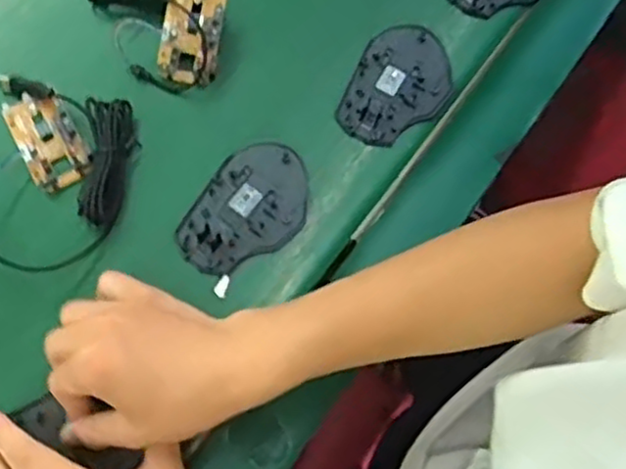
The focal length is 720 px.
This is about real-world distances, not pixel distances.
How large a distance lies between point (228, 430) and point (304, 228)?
14.9cm

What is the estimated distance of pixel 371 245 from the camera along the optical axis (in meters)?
0.530

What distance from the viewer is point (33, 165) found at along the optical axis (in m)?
0.520

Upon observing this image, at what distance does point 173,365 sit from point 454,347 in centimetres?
17.4

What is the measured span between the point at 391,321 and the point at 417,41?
25.2 centimetres

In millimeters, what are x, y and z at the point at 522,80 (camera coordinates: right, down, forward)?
(166, -123, 581)

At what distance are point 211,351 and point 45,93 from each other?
258 mm

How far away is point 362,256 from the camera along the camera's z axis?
1.732 ft

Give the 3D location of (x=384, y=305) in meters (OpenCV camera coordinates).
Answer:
(0.042, 0.042, 0.438)

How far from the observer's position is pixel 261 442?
47.0cm

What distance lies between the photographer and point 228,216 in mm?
521

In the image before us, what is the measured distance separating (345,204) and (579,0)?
27.2 centimetres

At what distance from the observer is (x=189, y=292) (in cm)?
50.4

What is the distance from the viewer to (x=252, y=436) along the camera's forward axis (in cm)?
47.1

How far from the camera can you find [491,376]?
62.0 cm

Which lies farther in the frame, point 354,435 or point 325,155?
point 354,435

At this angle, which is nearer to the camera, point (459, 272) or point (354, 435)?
point (459, 272)

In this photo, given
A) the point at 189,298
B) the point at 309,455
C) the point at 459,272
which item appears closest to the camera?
the point at 459,272

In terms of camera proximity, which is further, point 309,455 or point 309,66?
point 309,455

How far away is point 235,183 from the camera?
1.736 feet

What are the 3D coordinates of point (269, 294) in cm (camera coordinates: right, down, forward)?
(-3.1, 4.1, 50.5)

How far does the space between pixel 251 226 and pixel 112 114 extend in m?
0.137

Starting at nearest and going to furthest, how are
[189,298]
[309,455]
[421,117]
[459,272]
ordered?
[459,272] → [189,298] → [421,117] → [309,455]
